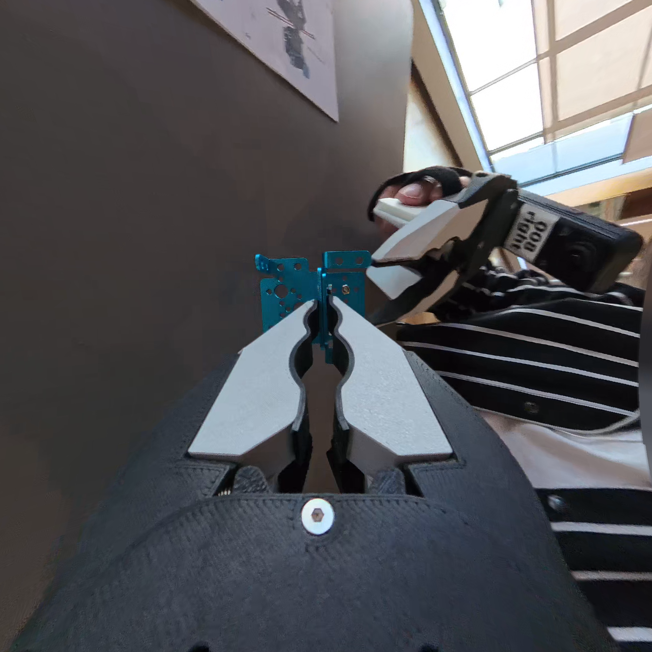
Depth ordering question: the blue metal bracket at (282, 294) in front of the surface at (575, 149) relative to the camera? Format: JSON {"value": true}
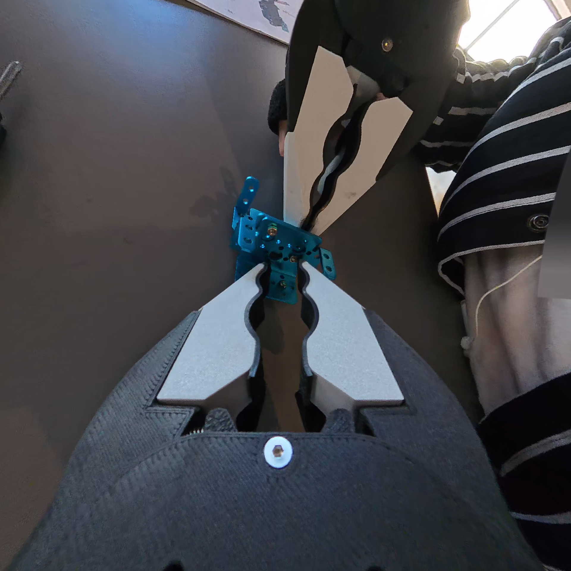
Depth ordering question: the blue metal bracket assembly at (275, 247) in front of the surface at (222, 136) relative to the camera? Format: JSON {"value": true}
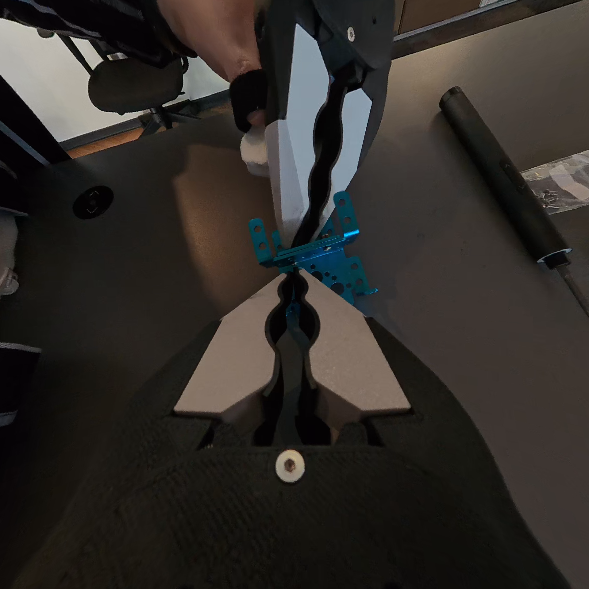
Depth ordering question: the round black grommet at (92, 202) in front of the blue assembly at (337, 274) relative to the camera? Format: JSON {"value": false}
